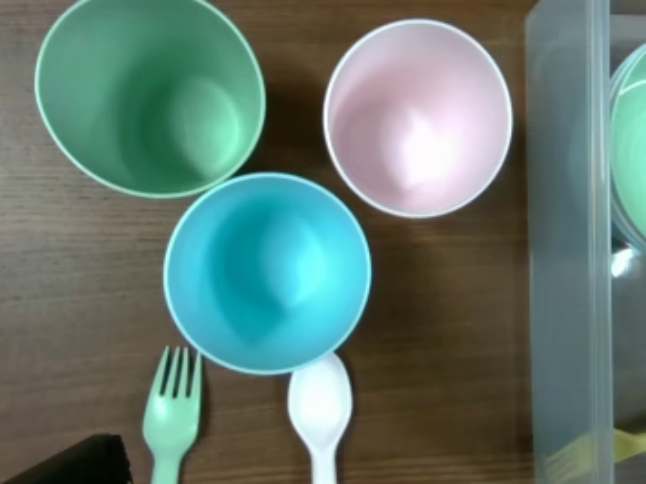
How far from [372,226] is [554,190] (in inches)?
3.76

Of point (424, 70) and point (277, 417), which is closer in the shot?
point (424, 70)

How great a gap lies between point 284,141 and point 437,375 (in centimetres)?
15.0

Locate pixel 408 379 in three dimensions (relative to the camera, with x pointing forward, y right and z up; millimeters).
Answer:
(318, 47, -75)

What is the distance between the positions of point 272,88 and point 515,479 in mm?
254

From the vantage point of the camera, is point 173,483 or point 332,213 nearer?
point 332,213

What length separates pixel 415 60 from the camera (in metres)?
0.261

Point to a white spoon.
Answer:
[323, 455]

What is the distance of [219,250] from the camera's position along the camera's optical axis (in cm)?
28.9

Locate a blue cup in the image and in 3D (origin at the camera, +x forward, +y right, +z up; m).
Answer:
[268,270], at (0.308, -0.026, -0.015)

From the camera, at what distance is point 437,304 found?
31.8cm

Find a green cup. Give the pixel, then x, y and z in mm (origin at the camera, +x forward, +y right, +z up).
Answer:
(151,90), at (295, -79, 71)

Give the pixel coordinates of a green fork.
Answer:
[166, 455]

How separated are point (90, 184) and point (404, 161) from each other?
0.509 feet

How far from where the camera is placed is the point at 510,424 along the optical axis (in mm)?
323

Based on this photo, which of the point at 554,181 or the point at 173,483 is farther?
the point at 173,483

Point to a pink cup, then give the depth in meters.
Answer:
(417,119), 0.309 meters

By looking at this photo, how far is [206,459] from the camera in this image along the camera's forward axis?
31.2 centimetres

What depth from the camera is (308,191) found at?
23.7 cm

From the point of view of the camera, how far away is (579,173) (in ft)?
0.784

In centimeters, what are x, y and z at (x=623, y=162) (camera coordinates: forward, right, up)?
(30.7, 16.6, 4.4)

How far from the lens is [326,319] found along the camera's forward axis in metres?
0.258
